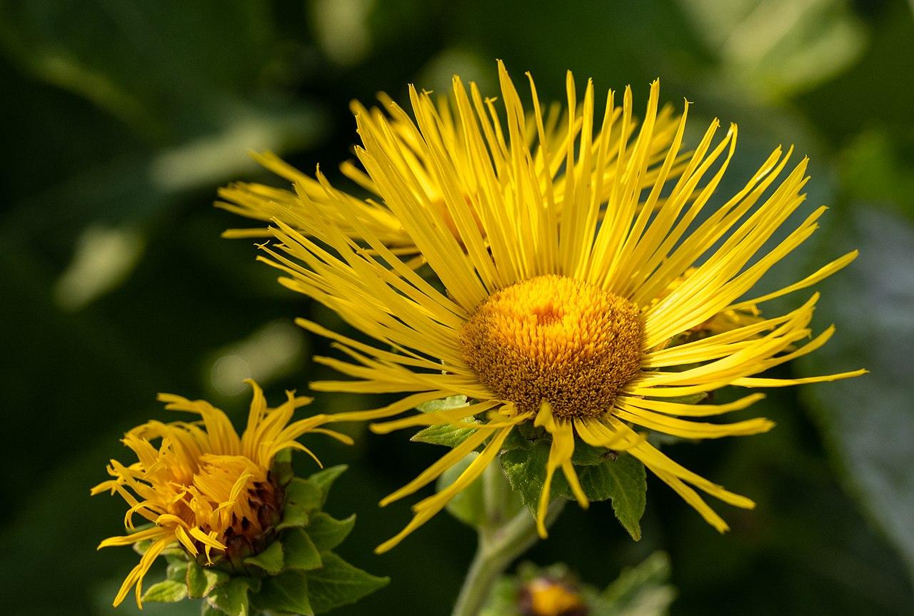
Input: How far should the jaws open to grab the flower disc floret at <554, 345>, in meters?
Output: 0.025
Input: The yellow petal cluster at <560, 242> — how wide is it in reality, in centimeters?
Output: 7.7
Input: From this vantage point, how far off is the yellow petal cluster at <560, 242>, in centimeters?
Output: 21.4
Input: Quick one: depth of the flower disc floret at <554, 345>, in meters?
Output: 0.195
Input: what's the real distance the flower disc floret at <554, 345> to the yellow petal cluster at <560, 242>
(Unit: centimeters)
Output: 2.4
